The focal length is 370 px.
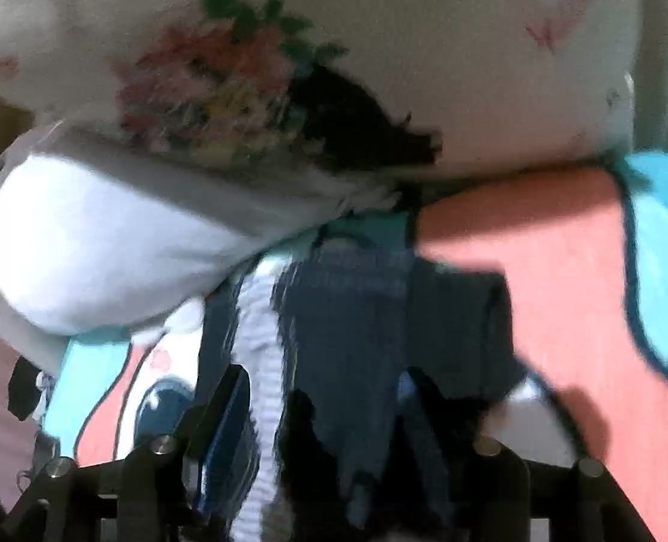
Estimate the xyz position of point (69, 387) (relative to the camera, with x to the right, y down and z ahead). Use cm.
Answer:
(-30.8, 13.6, 33.3)

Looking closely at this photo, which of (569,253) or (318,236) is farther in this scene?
(318,236)

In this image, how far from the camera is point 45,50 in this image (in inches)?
3.73

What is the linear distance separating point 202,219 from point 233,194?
0.085ft

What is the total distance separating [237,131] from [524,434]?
0.19 m

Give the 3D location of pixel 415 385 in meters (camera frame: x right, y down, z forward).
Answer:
(0.023, 0.033, 0.100)

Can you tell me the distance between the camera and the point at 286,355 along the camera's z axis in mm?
157

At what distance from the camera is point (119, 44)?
97mm

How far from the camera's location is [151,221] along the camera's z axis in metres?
0.22

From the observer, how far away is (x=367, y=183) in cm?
23.4

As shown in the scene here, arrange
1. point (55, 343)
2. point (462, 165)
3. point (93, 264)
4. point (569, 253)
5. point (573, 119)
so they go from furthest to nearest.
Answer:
point (55, 343), point (93, 264), point (462, 165), point (569, 253), point (573, 119)

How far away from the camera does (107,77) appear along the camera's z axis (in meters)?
0.12

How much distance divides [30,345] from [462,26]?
55.7cm

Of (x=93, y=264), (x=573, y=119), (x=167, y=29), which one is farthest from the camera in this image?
(x=93, y=264)

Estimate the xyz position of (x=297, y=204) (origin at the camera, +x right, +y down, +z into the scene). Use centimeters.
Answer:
(-2.4, -4.4, 24.2)

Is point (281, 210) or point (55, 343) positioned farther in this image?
point (55, 343)

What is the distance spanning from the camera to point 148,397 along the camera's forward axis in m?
0.27

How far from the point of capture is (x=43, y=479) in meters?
0.05

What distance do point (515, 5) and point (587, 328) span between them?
141 mm

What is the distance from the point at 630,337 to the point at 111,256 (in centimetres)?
31.0

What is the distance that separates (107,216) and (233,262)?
0.10 meters

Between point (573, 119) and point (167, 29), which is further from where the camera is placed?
point (573, 119)

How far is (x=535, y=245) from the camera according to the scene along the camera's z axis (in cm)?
17.7
